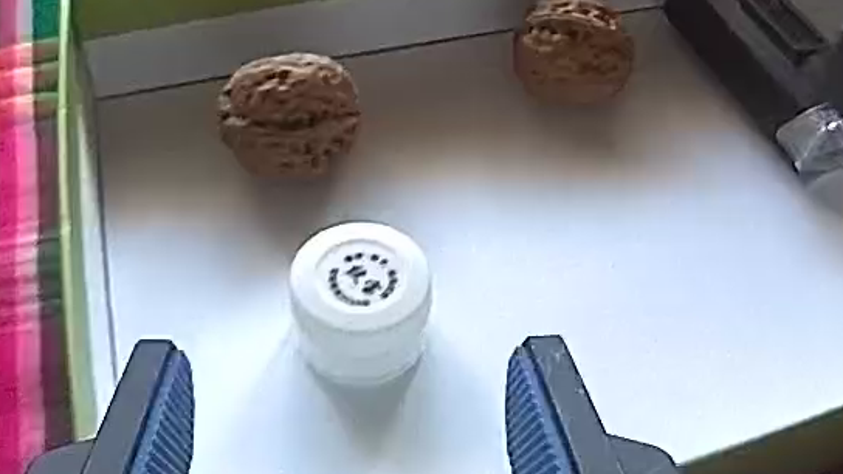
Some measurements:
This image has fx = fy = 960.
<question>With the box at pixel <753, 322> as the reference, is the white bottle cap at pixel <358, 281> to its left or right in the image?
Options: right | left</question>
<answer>left</answer>
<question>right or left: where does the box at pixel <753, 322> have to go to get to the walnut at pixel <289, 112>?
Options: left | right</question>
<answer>left</answer>
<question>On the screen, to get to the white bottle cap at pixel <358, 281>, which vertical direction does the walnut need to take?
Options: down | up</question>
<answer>down</answer>
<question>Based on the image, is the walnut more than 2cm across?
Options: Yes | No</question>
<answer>Yes</answer>
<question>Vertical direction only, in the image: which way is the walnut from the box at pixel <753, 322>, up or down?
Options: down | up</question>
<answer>up</answer>
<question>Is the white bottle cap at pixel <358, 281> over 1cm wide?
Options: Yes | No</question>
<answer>Yes</answer>
